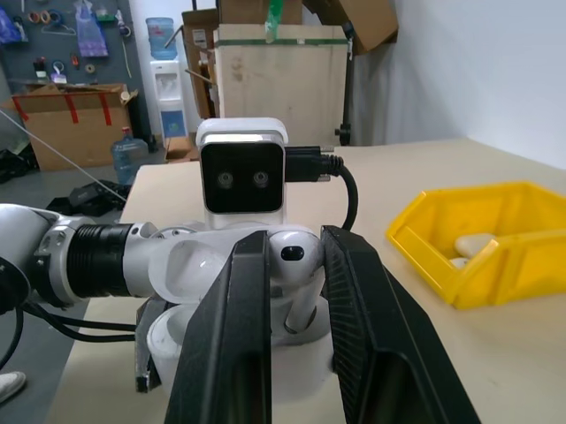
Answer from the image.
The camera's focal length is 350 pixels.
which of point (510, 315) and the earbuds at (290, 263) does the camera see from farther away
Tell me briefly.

Between point (510, 315) and the earbuds at (290, 263), the one lying at greater depth is point (510, 315).

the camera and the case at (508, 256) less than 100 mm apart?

nope

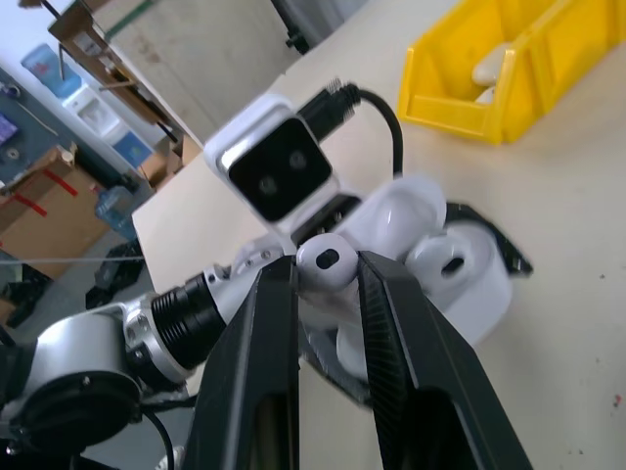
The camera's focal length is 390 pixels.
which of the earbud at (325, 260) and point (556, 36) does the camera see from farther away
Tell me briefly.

Between the earbud at (325, 260) and point (556, 36), the one lying at greater depth is point (556, 36).

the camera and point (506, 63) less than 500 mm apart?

yep

